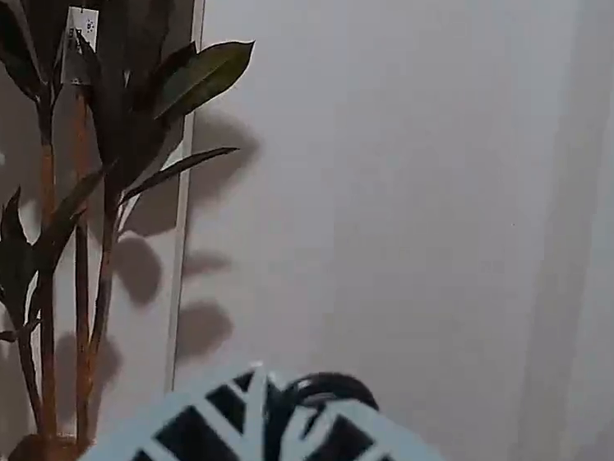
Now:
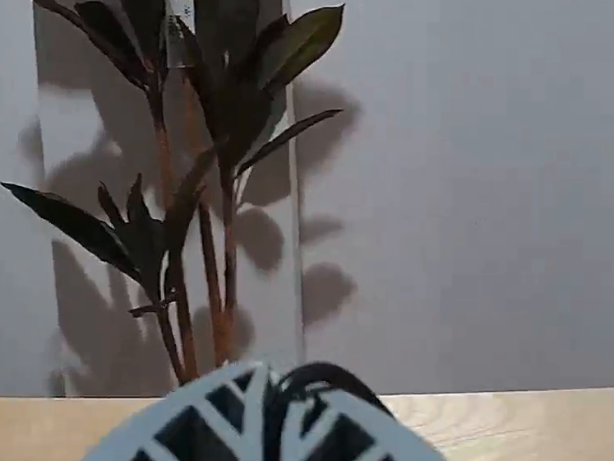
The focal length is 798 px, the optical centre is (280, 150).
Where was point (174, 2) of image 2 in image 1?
[77, 15]
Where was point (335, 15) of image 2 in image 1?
[243, 51]
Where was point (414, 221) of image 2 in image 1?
[302, 267]
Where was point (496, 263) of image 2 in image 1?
[378, 320]
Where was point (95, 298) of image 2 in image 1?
out of view
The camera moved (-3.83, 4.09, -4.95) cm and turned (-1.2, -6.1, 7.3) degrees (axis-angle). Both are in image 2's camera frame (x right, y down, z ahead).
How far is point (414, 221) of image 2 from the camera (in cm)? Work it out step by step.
Match in image 1: (302, 267)
Lens distortion: small
With the camera's turn undone = (302, 267) rotated by (1.2, 6.1, -7.3) degrees = (401, 242)
Parallax in y = 242 - 221 = 21 px
Pixels from centre = 242 - 150 = 92 px
Depth = (focal length * move down - pixels from centre * move ahead) / parallax = (798 * 4.09 - 92 * (-4.95)) / 21 = (3263.82 - (-455.4)) / 21 = 3719.22 / 21 = 177.1 cm
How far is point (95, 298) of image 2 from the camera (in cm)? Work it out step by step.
Match in image 1: out of view, so can't triangulate
Depth by eye: about 165.3 cm
